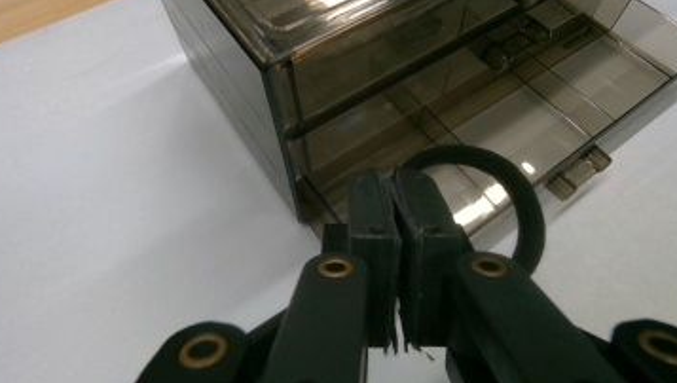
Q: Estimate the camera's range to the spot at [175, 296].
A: 18.4 centimeters
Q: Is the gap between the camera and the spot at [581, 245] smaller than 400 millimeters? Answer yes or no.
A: yes
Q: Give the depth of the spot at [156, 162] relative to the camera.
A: 21.8 centimeters
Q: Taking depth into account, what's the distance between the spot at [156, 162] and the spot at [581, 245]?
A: 21.6 centimeters
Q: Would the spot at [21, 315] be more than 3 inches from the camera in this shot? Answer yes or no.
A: yes
